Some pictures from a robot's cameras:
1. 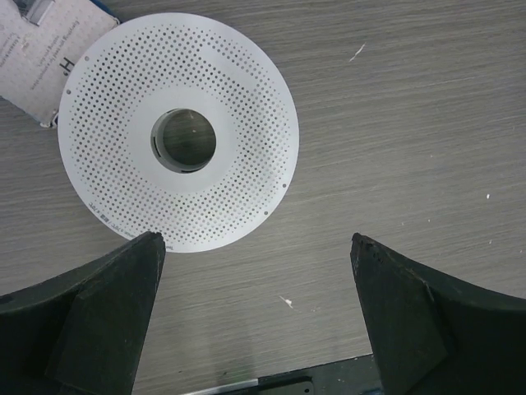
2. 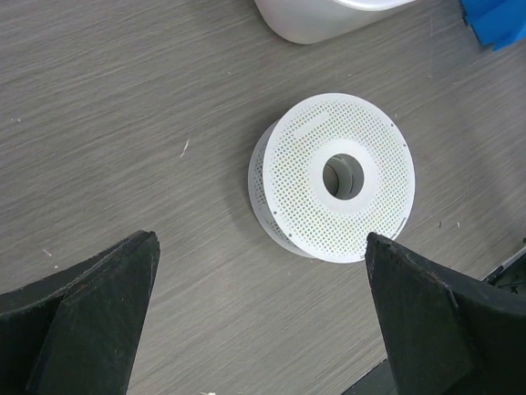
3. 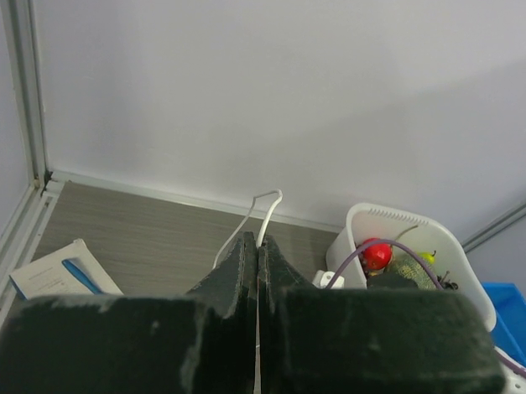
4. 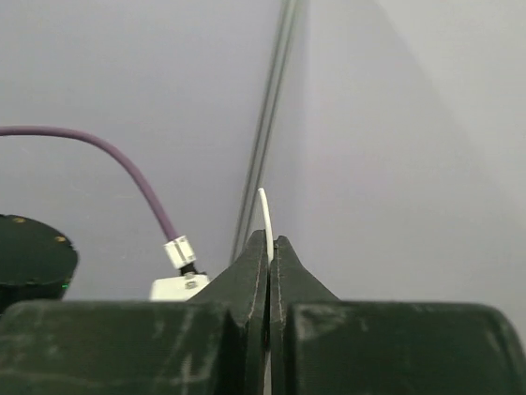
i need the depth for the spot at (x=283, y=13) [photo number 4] It's roughly 77 cm from the lens.
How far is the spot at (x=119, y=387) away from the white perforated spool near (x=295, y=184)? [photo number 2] Best guess: 31 cm.
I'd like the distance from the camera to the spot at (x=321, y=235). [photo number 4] The spot at (x=321, y=235) sits about 78 cm away.
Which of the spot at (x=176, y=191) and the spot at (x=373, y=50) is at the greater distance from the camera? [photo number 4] Looks like the spot at (x=176, y=191).
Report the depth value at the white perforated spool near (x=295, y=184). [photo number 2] That's 40 cm.
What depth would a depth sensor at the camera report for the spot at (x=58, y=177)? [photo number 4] Maybe 63 cm.
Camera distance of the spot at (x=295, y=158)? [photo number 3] It's 73 cm away.
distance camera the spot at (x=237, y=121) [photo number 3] Somewhere near 64 cm.
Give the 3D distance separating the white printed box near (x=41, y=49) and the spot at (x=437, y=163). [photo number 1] It comes to 41 cm.
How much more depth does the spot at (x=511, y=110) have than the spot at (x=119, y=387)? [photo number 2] Estimated 48 cm.
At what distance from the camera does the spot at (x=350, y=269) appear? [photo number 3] It's 66 cm away.
